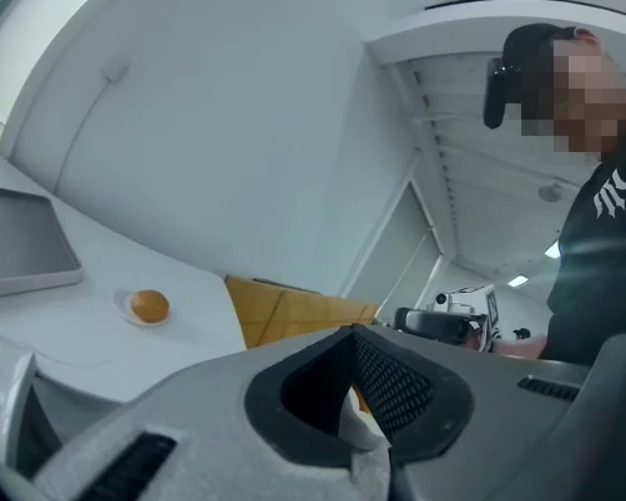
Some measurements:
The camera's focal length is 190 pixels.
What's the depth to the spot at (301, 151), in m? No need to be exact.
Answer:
I'd say 1.01 metres.
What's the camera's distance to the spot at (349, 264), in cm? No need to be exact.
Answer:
Approximately 174 centimetres.
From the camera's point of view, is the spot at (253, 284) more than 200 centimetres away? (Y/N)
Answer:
N
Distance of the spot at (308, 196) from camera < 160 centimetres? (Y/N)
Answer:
Y
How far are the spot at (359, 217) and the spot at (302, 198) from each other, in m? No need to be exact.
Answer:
Approximately 0.61 metres.
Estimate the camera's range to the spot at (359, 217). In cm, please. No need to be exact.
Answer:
Looks like 155 centimetres.
